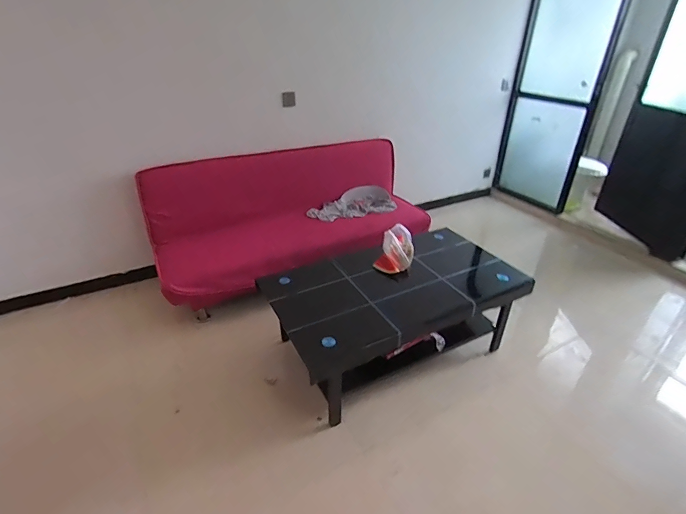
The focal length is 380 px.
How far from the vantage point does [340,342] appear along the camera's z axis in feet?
5.582

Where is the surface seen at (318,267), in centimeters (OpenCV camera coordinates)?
(-11.9, 5.1, 186.3)

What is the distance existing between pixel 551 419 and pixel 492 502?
53.2 centimetres

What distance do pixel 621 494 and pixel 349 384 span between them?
1.214m

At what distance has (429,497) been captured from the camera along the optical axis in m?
1.649

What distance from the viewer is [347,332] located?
5.611ft

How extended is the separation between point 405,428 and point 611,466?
912 millimetres

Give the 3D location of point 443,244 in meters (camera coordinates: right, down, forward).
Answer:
(0.607, -0.077, 2.288)

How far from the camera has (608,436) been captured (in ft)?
5.954

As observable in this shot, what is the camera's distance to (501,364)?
2.031 meters

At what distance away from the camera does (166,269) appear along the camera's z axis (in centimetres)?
220.3

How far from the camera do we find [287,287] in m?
1.824

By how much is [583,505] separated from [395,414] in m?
0.835

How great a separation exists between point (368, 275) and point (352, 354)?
0.448 meters

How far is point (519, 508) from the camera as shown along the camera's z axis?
1622 mm

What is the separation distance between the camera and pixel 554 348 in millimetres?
2283

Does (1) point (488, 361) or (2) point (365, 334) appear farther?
(1) point (488, 361)

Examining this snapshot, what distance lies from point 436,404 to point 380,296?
1.957 ft

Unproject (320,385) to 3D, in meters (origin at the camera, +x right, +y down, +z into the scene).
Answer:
(-0.097, 0.564, 1.652)

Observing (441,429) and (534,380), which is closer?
(441,429)

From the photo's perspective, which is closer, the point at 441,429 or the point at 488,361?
the point at 441,429
